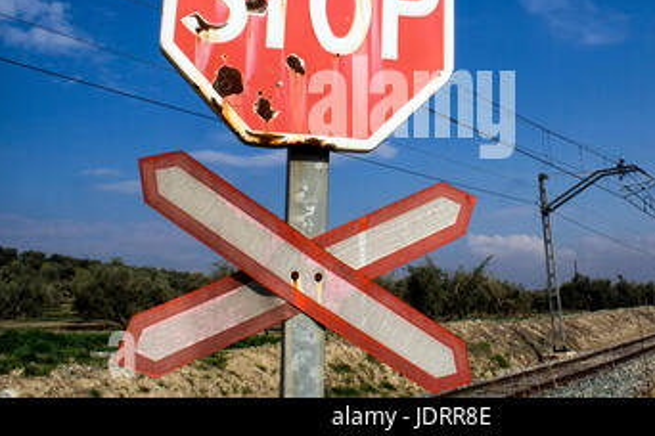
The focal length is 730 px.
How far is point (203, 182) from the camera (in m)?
2.232
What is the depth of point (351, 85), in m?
2.625
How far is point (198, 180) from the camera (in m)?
2.226
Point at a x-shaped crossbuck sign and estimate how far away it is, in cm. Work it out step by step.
Position in the image: (299, 278)
Opposite edges: (135, 316), (460, 339)
Apparent size = sqrt((460 - 135)^2 + (339 - 316)^2) = 326 px
Actual size ≈ 100.0 cm
Distance = focal length * actual size / apparent size = 730 * 100.0 / 326 = 223.9 cm
